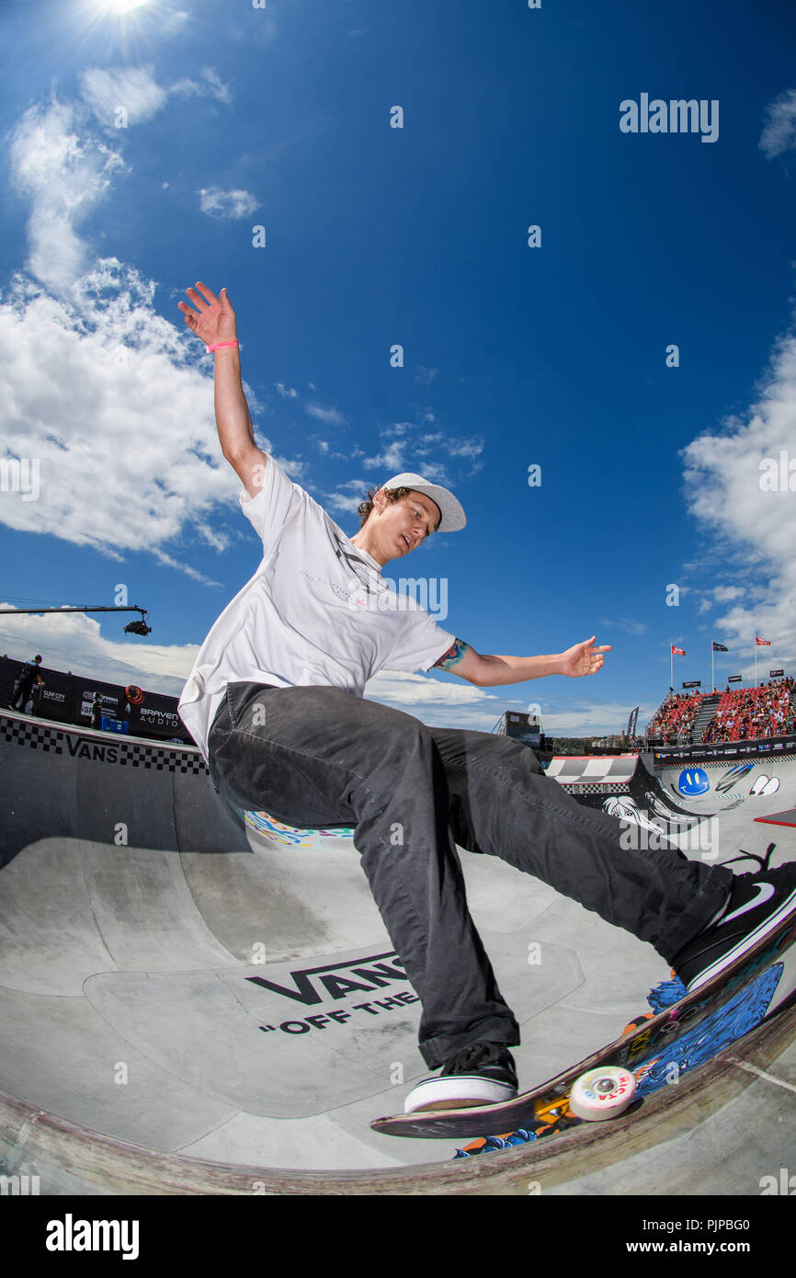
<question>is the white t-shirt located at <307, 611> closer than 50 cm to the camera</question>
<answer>No.</answer>
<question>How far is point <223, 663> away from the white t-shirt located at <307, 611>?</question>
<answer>Approximately 20.0 cm.</answer>
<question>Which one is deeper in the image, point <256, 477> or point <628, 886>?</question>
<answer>Point <256, 477>.</answer>
